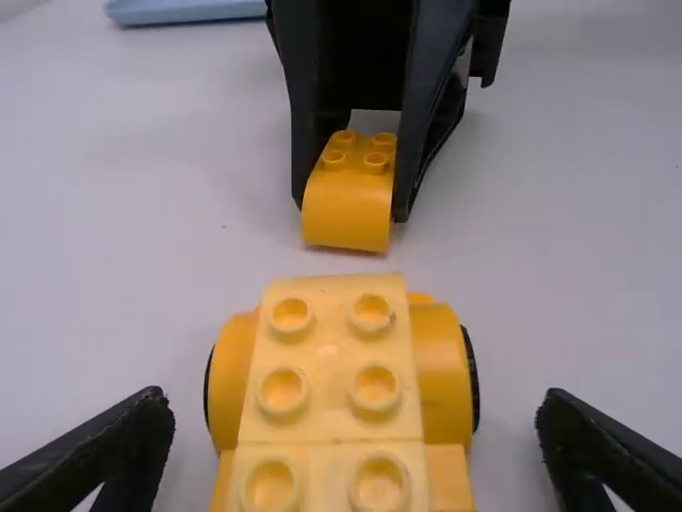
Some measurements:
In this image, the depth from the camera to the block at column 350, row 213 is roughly 15 cm.
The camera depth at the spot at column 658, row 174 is 18 cm.
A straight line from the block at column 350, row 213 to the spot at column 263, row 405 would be 9 cm long.
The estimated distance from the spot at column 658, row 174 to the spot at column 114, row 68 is 37 cm.
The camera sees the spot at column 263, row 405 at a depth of 7 cm.
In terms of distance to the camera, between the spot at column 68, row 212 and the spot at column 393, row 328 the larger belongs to the spot at column 68, row 212.
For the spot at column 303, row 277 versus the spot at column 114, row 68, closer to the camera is the spot at column 303, row 277.
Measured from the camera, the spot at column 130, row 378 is 13 cm away.
